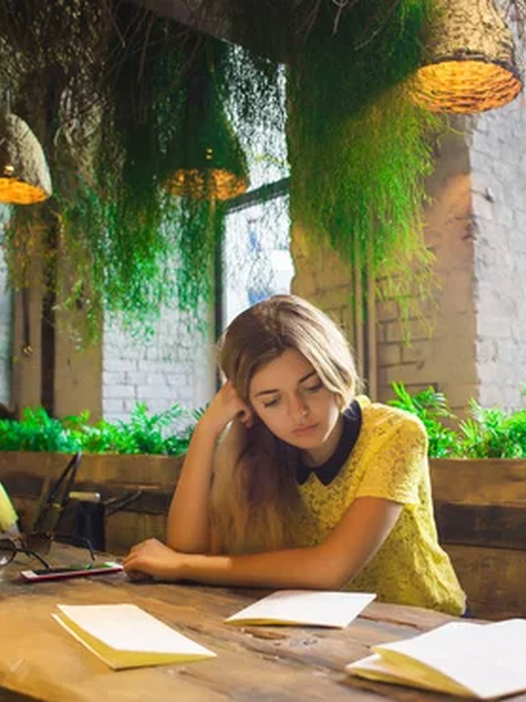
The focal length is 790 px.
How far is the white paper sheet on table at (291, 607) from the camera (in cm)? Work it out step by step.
Endpoints: (226, 622), (375, 595)
Actual size ≈ 21.7 cm
Size in the image = √((375 - 226)² + (622 - 595)²) = 151 px
Distance = focal length · actual size / size in the image = 790 · 21.7 / 151 = 113.5 cm
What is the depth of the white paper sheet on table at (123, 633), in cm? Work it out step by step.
Endpoints: (52, 614), (214, 656)
Actual size ≈ 20.5 cm
Size in the image = √((214 - 52)² + (656 - 614)²) = 167 px
Distance = focal length · actual size / size in the image = 790 · 20.5 / 167 = 97.0 cm
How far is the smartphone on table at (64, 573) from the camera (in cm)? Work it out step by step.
Endpoints: (17, 578), (123, 567)
Actual size ≈ 20.3 cm
Size in the image = √((123 - 17)² + (578 - 567)²) = 107 px
Distance = focal length · actual size / size in the image = 790 · 20.3 / 107 = 149.9 cm
